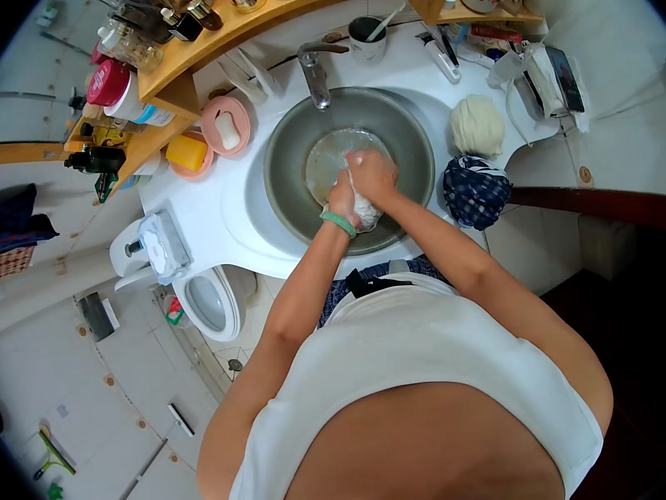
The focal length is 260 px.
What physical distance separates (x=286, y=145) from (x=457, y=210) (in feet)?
1.311

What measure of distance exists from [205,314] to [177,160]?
3.247 ft

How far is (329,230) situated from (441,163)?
13.57 inches

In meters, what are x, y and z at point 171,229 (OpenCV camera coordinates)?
(-0.431, -0.053, 0.584)

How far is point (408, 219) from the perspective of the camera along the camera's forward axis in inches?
15.94

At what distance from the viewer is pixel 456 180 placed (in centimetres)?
44.8

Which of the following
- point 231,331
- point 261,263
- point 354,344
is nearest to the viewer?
point 354,344

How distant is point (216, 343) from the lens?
173.7cm

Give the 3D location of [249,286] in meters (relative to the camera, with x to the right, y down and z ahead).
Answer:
(-0.492, 0.214, 1.452)

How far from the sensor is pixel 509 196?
432 millimetres

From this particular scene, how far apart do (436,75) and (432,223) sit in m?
0.374

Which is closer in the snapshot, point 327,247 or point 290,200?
point 327,247

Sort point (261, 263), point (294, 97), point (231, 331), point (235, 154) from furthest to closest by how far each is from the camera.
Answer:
point (231, 331), point (261, 263), point (235, 154), point (294, 97)

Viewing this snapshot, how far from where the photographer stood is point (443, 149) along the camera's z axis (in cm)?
55.6

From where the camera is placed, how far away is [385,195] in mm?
428

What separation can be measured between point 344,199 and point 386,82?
29.2cm

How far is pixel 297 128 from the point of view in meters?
0.537

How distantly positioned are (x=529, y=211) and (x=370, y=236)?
1.338 metres

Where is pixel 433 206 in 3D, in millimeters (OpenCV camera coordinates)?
(236, -102, 567)

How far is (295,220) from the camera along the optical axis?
1.944 ft

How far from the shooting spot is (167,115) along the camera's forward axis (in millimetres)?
336

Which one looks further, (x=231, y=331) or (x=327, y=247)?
(x=231, y=331)
